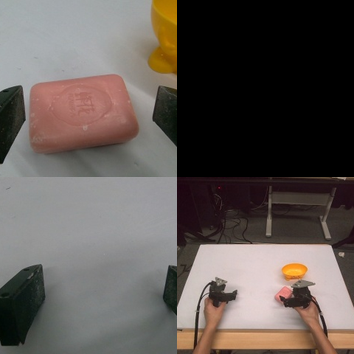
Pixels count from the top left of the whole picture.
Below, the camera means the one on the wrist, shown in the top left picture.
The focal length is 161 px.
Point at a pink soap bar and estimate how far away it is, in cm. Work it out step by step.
Pixel: (82, 112)
Edge pixels: (28, 120), (132, 107)
Size in the image = √((132 − 28)² + (120 − 107)²) = 105 px
Actual size ≈ 7.6 cm
Distance = focal length × actual size ÷ size in the image = 161 × 7.6 ÷ 105 = 11.7 cm
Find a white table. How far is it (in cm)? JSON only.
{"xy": [12, 48], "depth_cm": 19.1}
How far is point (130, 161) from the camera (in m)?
0.122
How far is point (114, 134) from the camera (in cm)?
11.0
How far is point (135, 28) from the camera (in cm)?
20.4
